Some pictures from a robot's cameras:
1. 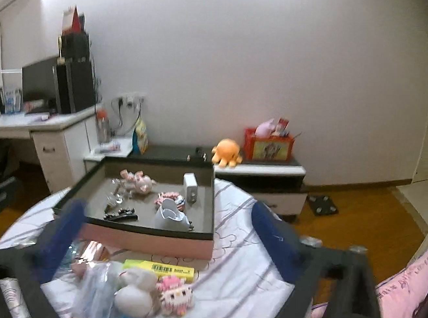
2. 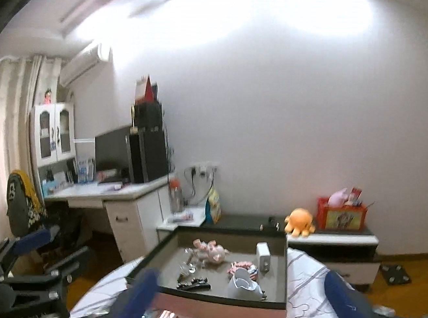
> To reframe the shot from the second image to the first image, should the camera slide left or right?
right
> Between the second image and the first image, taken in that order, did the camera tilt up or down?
down
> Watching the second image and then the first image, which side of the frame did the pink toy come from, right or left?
right
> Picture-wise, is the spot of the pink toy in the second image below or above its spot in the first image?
below
